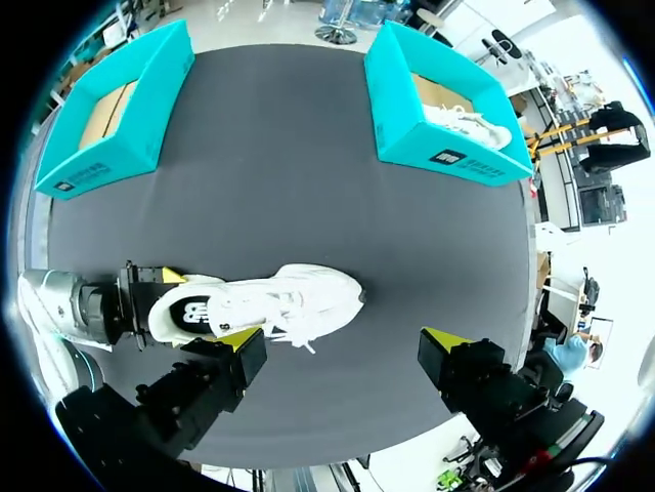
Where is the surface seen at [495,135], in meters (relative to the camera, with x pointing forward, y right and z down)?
(0.360, 0.361, -0.276)

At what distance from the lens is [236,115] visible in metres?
0.28

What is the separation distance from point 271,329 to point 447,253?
353 mm

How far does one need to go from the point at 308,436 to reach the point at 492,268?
57.8 centimetres

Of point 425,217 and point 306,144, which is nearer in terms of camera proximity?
point 306,144

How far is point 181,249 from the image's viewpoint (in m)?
0.26

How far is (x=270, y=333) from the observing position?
0.779ft

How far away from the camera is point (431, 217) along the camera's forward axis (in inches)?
15.40

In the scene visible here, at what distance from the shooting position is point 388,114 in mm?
299

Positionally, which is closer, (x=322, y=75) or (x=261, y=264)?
(x=261, y=264)

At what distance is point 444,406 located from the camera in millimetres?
414

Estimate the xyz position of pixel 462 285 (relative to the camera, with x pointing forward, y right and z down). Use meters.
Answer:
(0.417, 0.259, 0.073)

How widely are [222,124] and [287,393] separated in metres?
0.47

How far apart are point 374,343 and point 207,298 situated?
0.28m

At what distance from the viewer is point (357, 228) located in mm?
346

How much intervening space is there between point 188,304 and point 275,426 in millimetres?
280

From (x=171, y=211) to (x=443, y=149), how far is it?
45.1cm

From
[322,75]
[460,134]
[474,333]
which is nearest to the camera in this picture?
[460,134]

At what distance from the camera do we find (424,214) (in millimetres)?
386

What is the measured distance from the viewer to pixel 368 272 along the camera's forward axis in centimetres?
35.1

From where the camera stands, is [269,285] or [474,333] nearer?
[269,285]

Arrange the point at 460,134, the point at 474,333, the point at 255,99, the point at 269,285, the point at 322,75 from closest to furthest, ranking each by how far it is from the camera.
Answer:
the point at 269,285 < the point at 460,134 < the point at 255,99 < the point at 322,75 < the point at 474,333

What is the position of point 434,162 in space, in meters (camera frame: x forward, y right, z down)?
(0.352, 0.169, -0.168)
